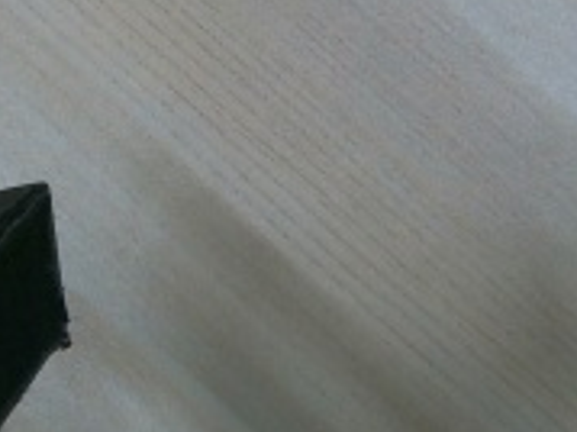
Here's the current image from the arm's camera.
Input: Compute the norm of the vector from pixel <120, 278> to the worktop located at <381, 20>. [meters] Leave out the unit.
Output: 0.064
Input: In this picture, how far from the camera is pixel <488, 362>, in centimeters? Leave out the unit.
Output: 11.9
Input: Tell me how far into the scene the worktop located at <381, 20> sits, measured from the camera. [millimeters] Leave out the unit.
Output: 122
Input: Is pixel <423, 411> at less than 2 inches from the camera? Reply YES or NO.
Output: NO
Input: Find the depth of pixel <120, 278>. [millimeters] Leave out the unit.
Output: 122
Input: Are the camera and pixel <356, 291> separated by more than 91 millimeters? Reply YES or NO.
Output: YES
